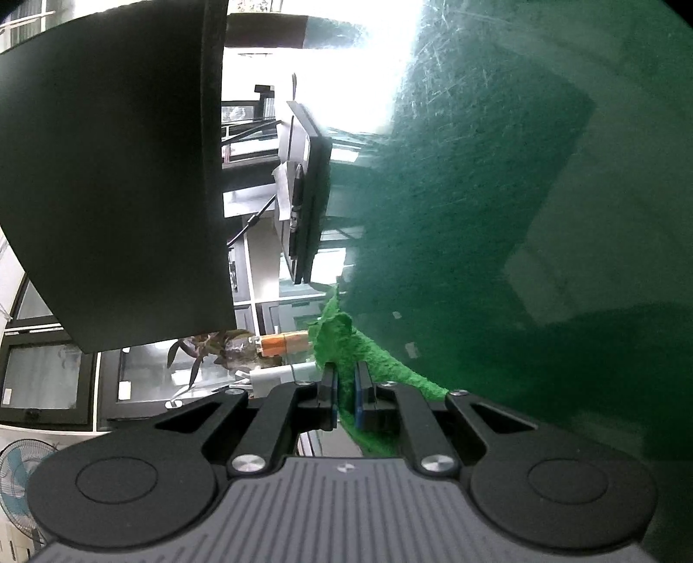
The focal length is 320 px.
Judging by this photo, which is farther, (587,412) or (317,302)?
(317,302)

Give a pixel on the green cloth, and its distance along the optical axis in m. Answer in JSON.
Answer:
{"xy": [338, 341], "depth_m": 0.138}

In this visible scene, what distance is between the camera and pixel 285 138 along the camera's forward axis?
15.66 inches

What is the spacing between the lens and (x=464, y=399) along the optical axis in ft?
0.28

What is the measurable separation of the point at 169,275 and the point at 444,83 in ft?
1.37

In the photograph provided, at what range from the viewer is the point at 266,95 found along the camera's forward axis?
235.5cm

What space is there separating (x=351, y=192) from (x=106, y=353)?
145.1 centimetres

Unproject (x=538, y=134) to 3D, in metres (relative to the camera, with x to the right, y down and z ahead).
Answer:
(0.062, -0.051, 0.080)

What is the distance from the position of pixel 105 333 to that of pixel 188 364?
872mm

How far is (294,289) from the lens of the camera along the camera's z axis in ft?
1.71

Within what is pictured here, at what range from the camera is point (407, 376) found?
129mm

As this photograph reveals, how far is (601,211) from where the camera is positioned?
6.5cm

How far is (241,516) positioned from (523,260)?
0.11m

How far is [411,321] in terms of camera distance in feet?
0.58

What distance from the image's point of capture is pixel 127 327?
446 mm

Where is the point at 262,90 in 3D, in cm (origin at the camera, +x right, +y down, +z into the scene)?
(-70.8, -177.2, 232.2)

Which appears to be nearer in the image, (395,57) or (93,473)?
(93,473)

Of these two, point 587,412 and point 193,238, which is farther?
point 193,238
